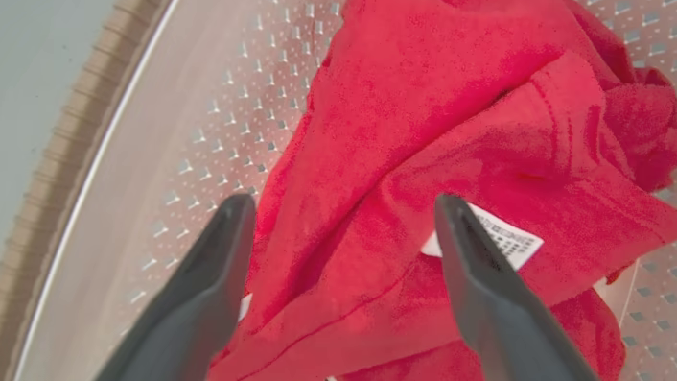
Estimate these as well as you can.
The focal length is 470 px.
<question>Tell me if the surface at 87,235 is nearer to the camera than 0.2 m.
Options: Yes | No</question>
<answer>Yes</answer>
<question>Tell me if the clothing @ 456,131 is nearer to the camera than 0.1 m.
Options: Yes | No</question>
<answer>No</answer>
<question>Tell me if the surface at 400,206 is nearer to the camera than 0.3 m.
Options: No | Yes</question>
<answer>Yes</answer>
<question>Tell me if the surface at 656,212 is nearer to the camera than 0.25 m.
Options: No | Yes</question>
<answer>Yes</answer>
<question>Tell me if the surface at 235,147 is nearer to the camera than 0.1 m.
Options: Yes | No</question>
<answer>No</answer>
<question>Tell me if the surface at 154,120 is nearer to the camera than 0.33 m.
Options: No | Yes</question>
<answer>Yes</answer>
